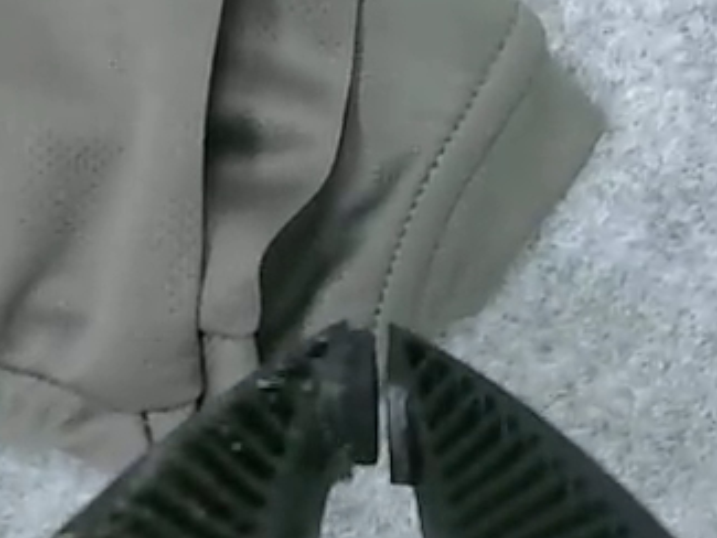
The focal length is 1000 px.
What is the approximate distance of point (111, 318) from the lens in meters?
0.160

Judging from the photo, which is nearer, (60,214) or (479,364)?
(60,214)

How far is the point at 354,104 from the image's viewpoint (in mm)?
164

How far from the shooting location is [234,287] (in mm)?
163

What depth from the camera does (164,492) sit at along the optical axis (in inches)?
4.06

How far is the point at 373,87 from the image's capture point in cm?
16.4

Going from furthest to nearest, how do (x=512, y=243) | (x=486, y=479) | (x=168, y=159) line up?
1. (x=512, y=243)
2. (x=168, y=159)
3. (x=486, y=479)

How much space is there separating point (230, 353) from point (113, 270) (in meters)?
0.024

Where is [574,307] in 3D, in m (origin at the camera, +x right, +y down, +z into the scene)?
(0.042, 0.007, 0.192)

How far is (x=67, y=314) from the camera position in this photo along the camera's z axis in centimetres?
16.0

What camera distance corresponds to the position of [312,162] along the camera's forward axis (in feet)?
0.533

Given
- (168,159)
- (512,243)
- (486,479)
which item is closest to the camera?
(486,479)

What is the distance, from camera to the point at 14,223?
0.508 feet

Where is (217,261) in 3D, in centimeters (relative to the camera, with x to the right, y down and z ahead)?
(-2.3, -0.1, 16.2)

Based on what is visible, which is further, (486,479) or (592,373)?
(592,373)

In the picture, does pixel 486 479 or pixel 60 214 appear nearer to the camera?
pixel 486 479

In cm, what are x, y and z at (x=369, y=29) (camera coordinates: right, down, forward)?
(0.2, -3.9, 16.3)

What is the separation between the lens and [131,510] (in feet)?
0.329

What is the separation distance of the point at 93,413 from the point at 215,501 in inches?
2.79

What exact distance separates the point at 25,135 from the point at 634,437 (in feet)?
0.422

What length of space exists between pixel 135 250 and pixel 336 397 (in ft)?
0.166

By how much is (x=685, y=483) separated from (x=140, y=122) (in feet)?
0.434

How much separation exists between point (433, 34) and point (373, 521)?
92mm
